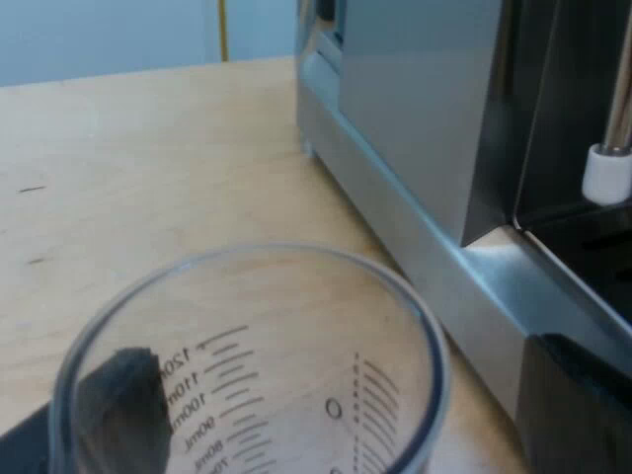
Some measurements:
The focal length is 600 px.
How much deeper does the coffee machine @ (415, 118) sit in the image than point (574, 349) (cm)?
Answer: 11.4 cm.
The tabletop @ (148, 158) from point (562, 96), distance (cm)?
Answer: 23.7 cm.
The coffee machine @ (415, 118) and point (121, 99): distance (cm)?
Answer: 25.5 cm.
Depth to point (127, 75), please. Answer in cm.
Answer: 43.4 cm.
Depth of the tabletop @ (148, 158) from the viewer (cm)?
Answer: 34.4 cm.
